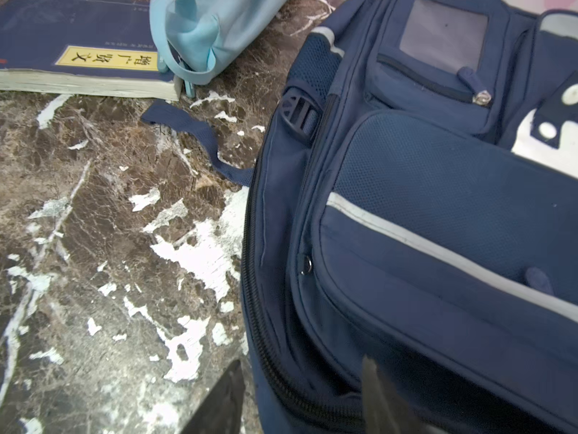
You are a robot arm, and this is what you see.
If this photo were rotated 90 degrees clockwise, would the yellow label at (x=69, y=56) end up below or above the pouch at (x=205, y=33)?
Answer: above
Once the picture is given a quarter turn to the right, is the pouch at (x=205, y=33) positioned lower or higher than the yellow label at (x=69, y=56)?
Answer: lower
